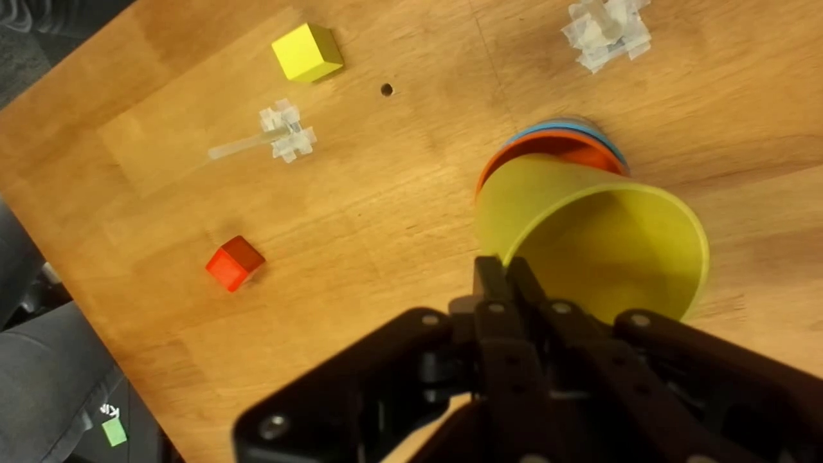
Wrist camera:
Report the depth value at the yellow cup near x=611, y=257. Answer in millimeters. 218 mm
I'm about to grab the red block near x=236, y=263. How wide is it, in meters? 0.05 m
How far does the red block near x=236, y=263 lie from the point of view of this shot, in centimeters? 44 cm
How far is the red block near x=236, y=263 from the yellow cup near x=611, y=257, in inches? 13 in
